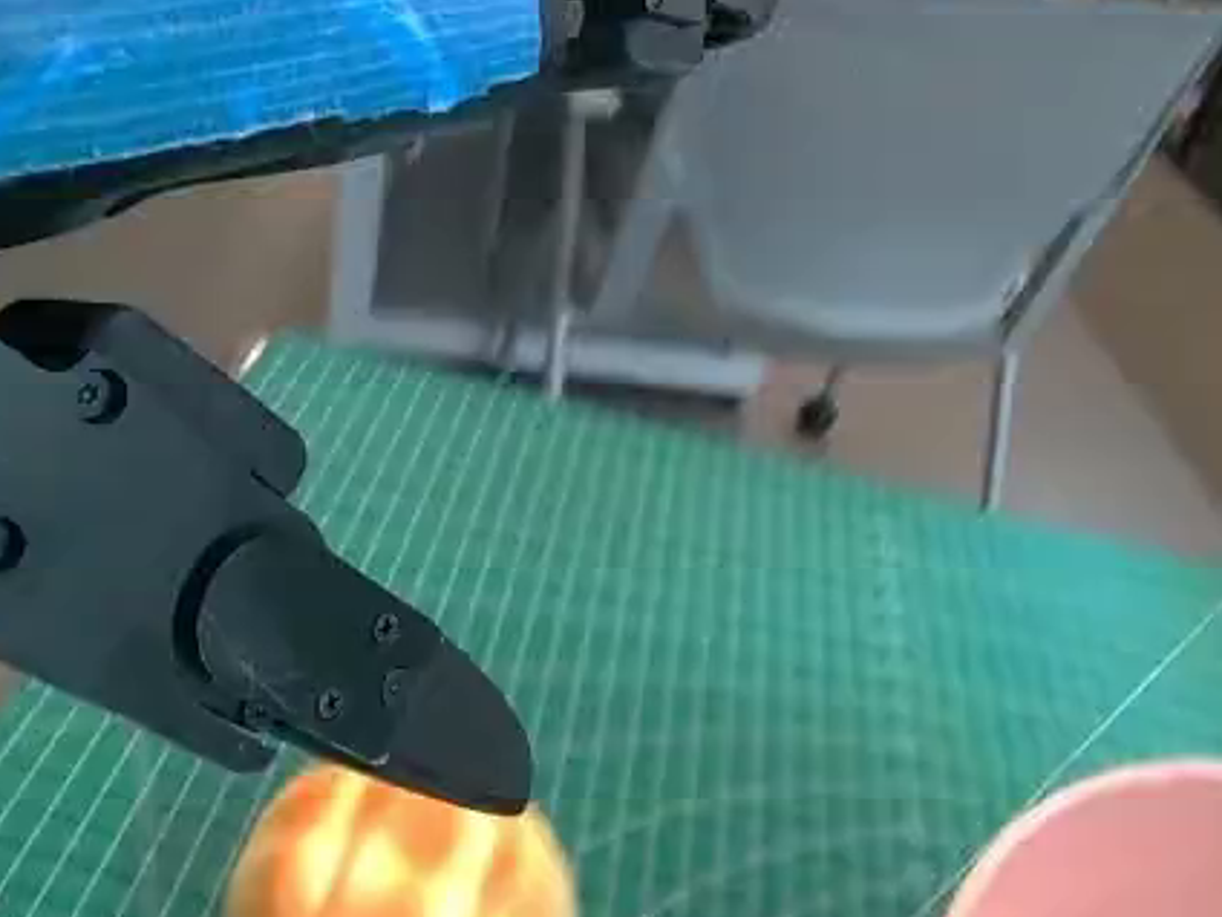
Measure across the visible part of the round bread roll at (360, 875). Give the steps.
Real span ~ 7.5 cm
Endpoints: (234, 875), (572, 875)
Span in the image = 572 - 234 = 338 px
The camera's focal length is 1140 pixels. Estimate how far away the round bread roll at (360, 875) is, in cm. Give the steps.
Depth = focal length * real span / span in the image = 1140 * 7.5 / 338 = 25.3 cm
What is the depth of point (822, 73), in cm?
84.8
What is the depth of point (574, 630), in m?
0.374
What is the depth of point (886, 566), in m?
0.429
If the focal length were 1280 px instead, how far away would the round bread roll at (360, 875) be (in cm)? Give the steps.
Depth = focal length * real span / span in the image = 1280 * 7.5 / 338 = 28.4 cm
